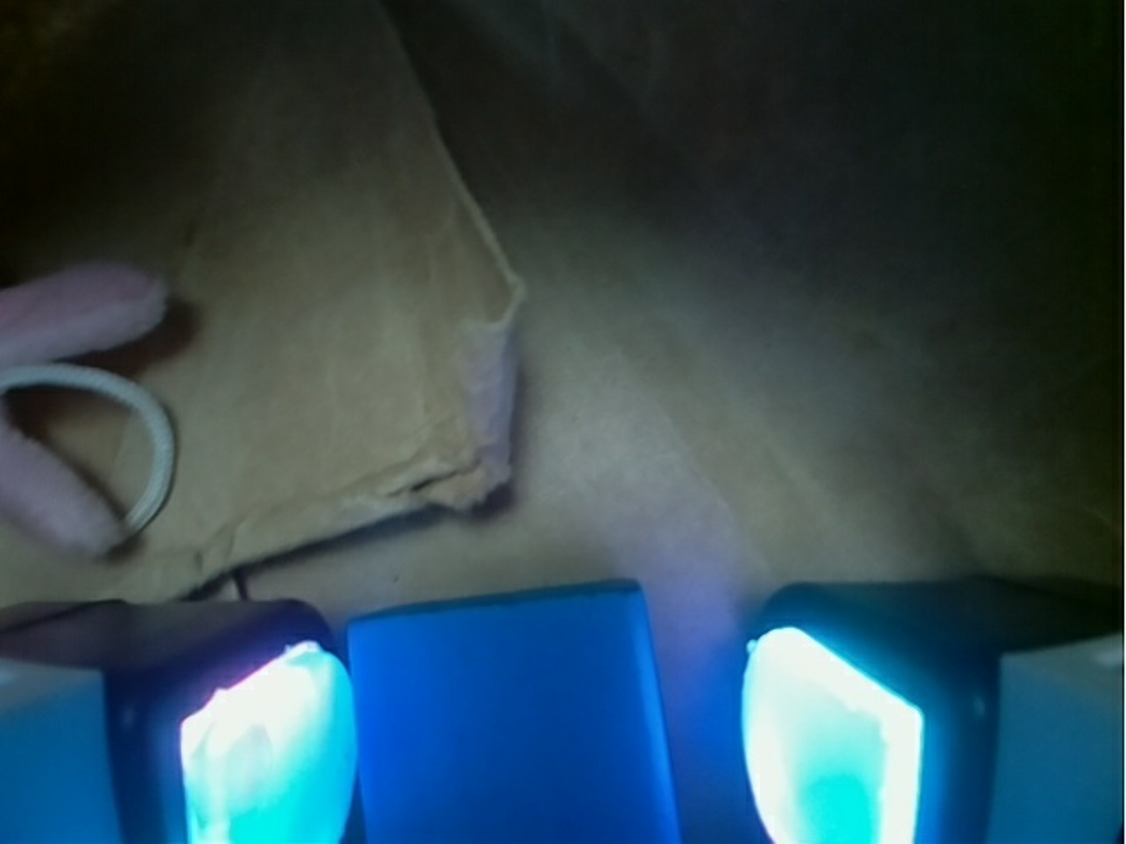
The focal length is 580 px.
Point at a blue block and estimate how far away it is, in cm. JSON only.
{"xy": [512, 721], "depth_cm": 5.6}
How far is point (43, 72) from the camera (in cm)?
8.9
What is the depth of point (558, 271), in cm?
7.6
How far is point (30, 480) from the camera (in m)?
0.065
